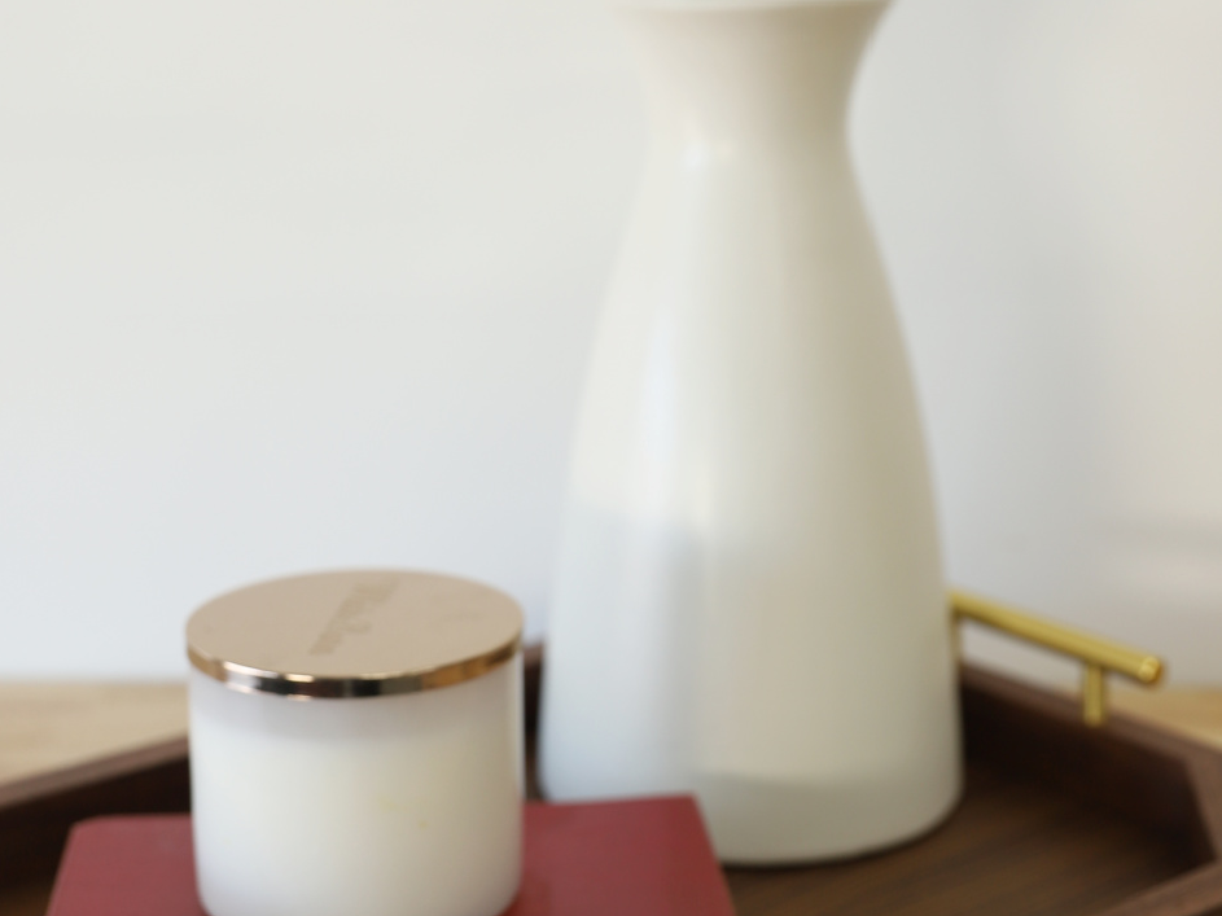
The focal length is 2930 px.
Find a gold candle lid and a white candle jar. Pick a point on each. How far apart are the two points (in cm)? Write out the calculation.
Gold candle lid: at (353, 634), depth ≈ 88.1 cm
White candle jar: at (355, 759), depth ≈ 85.5 cm
Gap in the image plane ≈ 3.5 cm
Depth gap = 88.1 - 85.5 = 2.6 cm
Total distance = √(gap in the image plane² + depth gap²) = √(3.5² + 2.6²) = 4.4 cm
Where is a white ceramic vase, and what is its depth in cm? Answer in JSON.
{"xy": [750, 468], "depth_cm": 98.2}
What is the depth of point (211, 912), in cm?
88.8
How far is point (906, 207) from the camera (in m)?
1.216
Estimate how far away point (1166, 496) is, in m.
1.252
